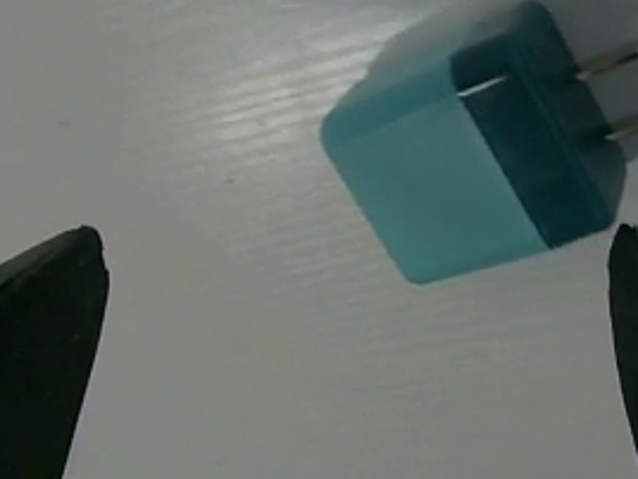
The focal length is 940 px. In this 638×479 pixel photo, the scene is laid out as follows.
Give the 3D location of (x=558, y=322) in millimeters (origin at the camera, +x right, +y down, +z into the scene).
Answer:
(54, 19, 210)

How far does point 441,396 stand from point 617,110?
8.9 cm

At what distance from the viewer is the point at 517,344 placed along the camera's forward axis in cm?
21.7

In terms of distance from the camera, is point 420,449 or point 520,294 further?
point 420,449

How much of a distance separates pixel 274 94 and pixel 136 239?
62 mm

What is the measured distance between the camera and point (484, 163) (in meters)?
0.164

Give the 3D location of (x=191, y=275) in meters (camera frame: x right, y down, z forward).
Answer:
(-0.032, 0.009, 0.244)

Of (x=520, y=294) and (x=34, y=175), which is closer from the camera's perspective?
(x=520, y=294)

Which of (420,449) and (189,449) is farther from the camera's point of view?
(189,449)

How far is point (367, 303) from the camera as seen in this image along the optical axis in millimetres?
227

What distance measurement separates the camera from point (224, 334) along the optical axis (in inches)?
9.87

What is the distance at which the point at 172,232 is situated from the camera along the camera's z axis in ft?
0.783

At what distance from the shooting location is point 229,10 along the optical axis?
7.82 inches

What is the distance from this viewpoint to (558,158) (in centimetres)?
16.1

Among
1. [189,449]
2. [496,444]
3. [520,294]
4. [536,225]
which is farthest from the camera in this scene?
[189,449]

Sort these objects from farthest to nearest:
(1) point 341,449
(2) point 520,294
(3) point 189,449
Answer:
1. (3) point 189,449
2. (1) point 341,449
3. (2) point 520,294

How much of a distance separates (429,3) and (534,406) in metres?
0.101

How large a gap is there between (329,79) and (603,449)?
0.359 feet

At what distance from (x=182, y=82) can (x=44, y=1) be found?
0.038 m

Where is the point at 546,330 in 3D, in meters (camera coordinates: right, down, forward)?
(0.052, 0.020, 0.212)

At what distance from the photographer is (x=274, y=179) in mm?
218

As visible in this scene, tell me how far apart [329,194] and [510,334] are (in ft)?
0.173

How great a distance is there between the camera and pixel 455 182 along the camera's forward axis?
16.9 centimetres
